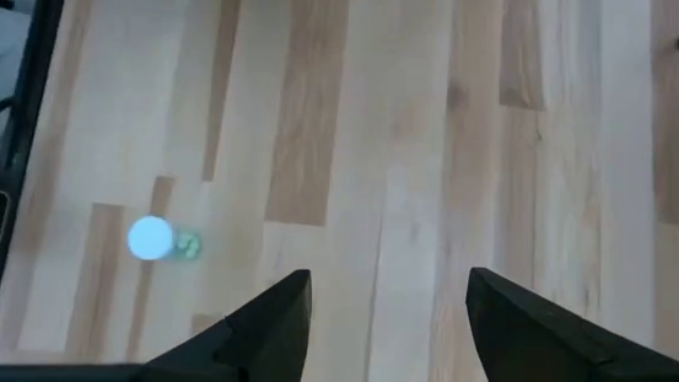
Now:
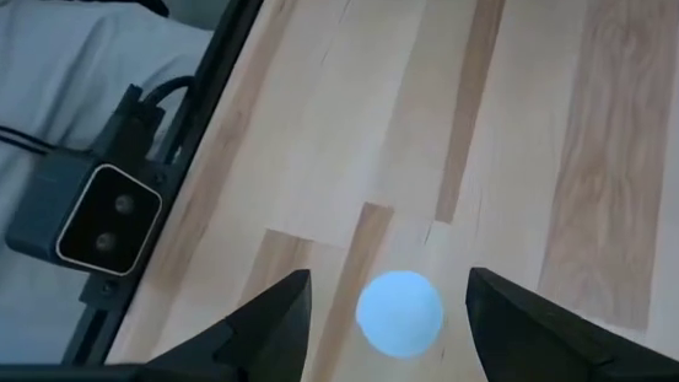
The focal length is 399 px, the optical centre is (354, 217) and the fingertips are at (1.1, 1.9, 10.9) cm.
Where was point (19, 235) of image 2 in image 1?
out of view
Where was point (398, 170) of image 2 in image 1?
[175, 151]
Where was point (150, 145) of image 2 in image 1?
out of view
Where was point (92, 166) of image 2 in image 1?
out of view
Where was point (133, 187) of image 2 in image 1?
out of view
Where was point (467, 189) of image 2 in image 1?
[220, 158]
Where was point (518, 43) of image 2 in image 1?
[249, 51]
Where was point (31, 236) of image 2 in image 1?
out of view
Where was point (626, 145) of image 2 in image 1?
[315, 116]
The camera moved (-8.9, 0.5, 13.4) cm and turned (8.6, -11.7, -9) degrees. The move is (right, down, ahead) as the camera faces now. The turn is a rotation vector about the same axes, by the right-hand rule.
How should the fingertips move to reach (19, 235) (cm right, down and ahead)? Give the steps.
In image 1: out of view, so can't triangulate
Depth ~ 15.2 cm
Right of the camera ~ -13.0 cm
Down from the camera ~ 0.7 cm
From the fingertips = (right, down, depth) - fingertips = (-13.0, 0.7, 15.2) - (1.1, 1.9, 10.9) = (-14.1, -1.2, 4.3) cm
Between the fingers? no
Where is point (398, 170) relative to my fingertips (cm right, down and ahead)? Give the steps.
In image 1: (175, 151)
Lens distortion: small
With the camera's turn undone = (175, 151) rotated by (-8.6, 11.7, 9) degrees = (275, 195)
Disparity in x = 275 - 398 = -123 px
Pixels from centre = 275 - 354 = -79 px
Depth = (focal length * move right - pixels from centre * move ahead) / disparity = (399 * (-8.9) - (-79) * 13.4) / (-123) = (-3551.1 - (-1058.6)) / (-123) = -2492.5 / (-123) = 20.3 cm
Right of the camera = (x - centre x) * depth / focal length = (398 - 354) * 20.3 / 399 = 2.2 cm
Down from the camera = (y - centre y) * depth / focal length = (170 - 217) * 20.3 / 399 = -2.4 cm
From the fingertips = (right, down, depth) - fingertips = (2.2, -2.4, 20.3) - (1.1, 1.9, 10.9) = (1.1, -4.3, 9.4) cm
Between the fingers? no
